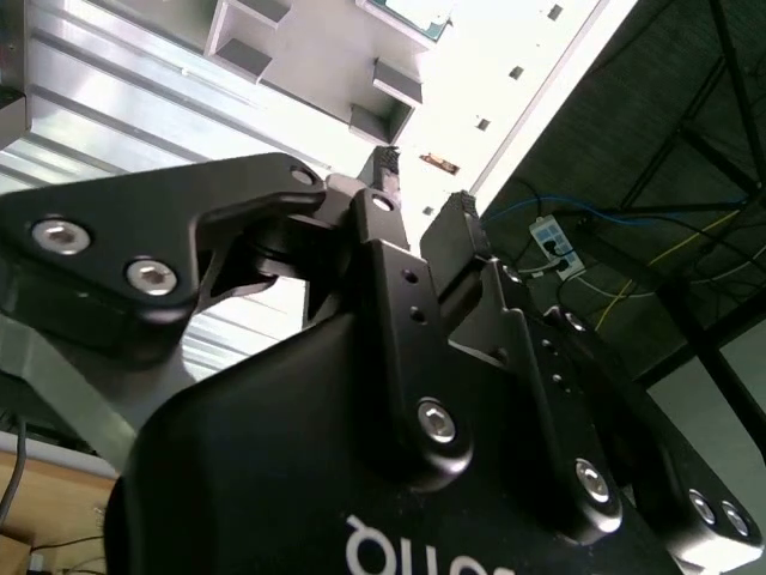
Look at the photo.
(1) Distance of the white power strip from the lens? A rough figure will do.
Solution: The camera is 134 cm from the white power strip.
